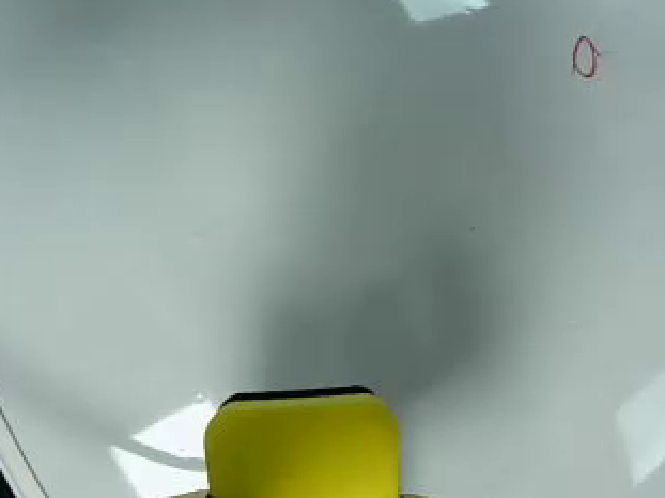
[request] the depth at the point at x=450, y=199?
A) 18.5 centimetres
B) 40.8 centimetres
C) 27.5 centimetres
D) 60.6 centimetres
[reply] A
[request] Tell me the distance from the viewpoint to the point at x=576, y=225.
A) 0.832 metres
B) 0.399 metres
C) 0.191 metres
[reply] C
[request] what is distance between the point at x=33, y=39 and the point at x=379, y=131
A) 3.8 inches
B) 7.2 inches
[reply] B
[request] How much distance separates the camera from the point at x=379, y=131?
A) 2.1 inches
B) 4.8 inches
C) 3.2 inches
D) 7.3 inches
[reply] D
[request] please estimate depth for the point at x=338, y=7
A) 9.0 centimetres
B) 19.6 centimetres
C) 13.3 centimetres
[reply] B
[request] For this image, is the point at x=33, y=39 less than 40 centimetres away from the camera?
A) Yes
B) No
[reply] A
